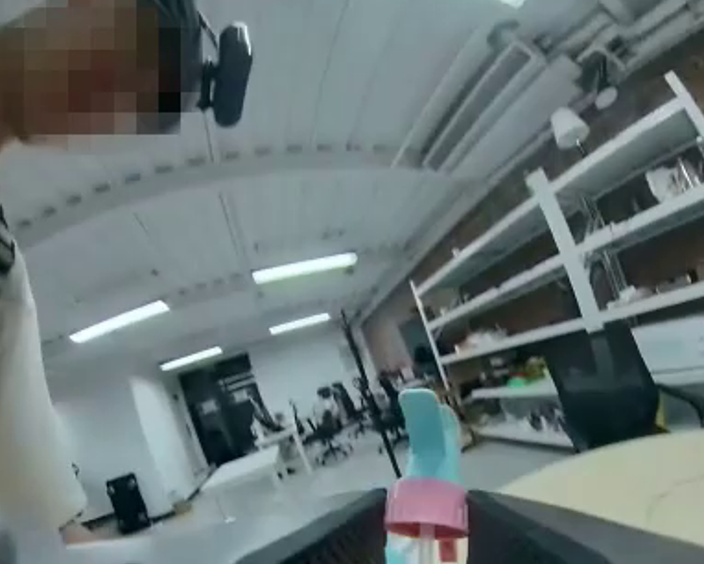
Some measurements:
Compute the depth of the spot at x=400, y=277 in camera coordinates. Use a full sentence. -> The picture puts the spot at x=400, y=277 at a depth of 4.95 m.
What's the depth of the spot at x=288, y=373 in this frame? Use a full sentence. -> The camera's distance to the spot at x=288, y=373 comes out to 5.36 m.
Depth-wise, the spot at x=476, y=437 or the spot at x=380, y=209: which comes first? Use a full sentence. -> Of the spot at x=476, y=437 and the spot at x=380, y=209, the one in front from the camera's view is the spot at x=476, y=437.
What's the depth to the spot at x=474, y=441? Use a full sentence. -> The range from the camera to the spot at x=474, y=441 is 2.54 m.
Could you work out the distance between the spot at x=599, y=483 and the spot at x=288, y=373? Use a full sentence. -> A string stretched from the spot at x=599, y=483 to the spot at x=288, y=373 would measure 5.51 m.
